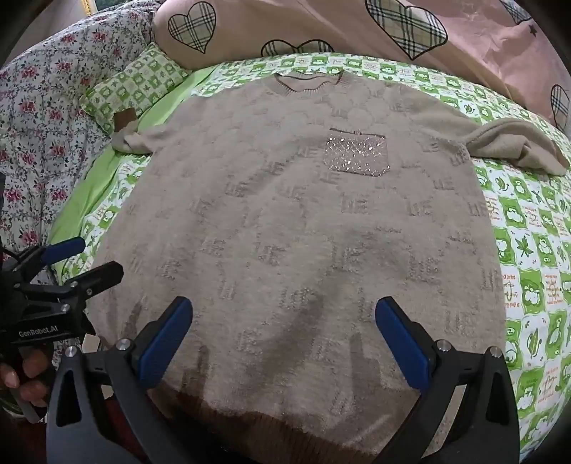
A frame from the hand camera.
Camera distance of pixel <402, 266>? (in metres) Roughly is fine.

0.14 m

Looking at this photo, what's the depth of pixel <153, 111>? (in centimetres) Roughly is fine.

49 cm

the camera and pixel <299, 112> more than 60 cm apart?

no

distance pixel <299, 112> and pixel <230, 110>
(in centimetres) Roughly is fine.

13 cm

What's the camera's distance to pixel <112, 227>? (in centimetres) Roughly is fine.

25 cm

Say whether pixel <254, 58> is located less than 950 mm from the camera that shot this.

yes

